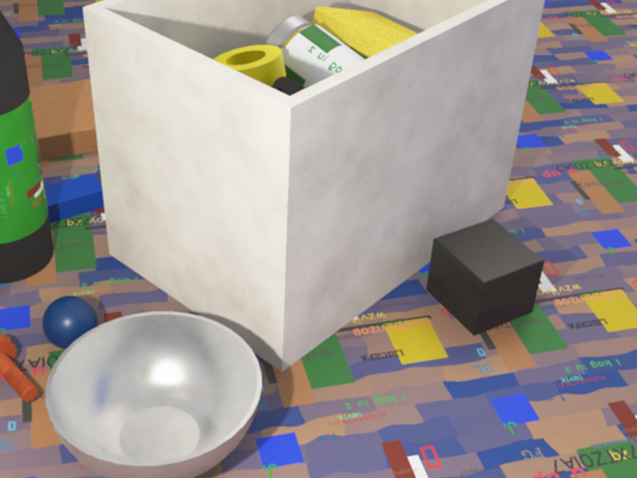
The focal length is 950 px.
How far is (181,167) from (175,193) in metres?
0.03

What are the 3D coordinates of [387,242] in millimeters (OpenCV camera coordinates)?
(53, 2, 735)

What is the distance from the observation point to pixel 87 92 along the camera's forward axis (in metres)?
0.97

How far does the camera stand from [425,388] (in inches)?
27.19

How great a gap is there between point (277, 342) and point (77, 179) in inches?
11.15

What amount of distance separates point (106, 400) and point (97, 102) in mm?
222

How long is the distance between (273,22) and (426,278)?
0.836 feet

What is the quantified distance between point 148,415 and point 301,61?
29.7 centimetres

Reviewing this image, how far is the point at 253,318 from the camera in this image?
2.271 feet

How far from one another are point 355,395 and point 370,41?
28.0 centimetres

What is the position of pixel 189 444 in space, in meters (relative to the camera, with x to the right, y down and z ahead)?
(-0.086, 0.137, 0.634)

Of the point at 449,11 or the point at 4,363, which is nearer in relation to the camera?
the point at 4,363

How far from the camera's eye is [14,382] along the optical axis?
652mm

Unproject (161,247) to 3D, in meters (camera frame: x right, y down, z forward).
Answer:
(-0.122, 0.007, 0.737)

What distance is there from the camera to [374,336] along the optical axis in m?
0.73

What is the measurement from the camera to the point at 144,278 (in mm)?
776

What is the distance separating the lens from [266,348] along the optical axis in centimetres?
69.8

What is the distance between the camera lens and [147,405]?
0.66 m

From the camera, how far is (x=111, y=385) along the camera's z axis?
656 mm
